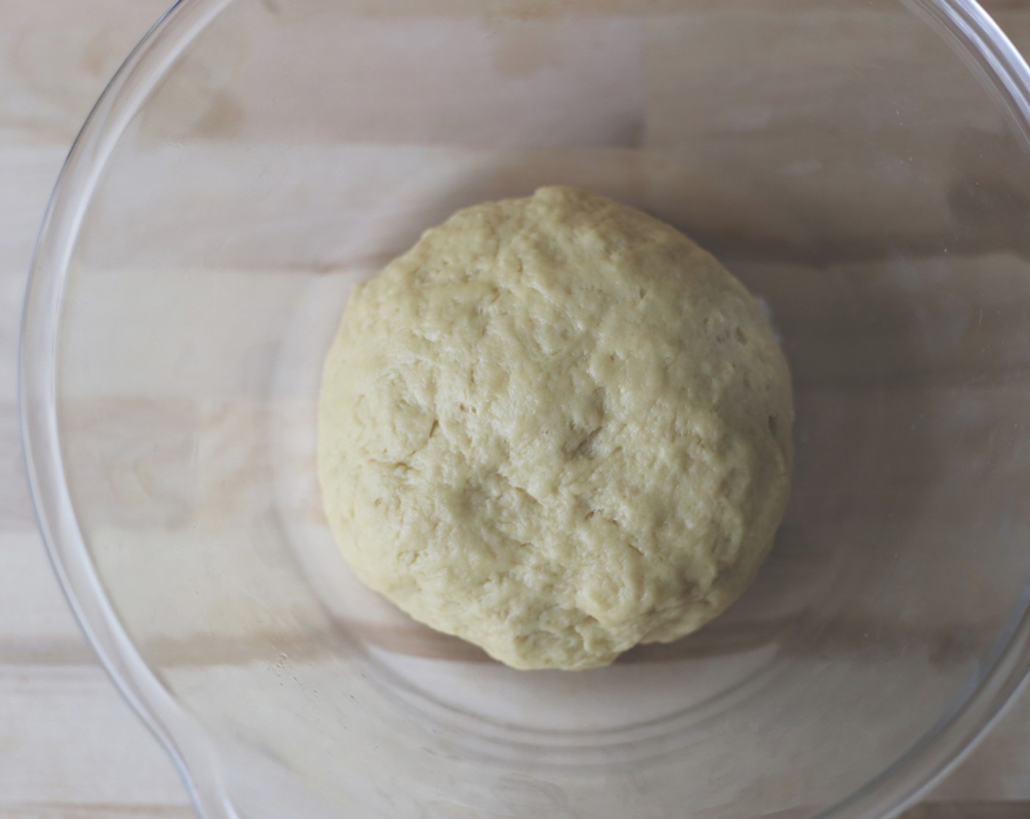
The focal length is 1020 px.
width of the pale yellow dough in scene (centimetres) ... 12.0
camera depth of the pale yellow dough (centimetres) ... 25.0
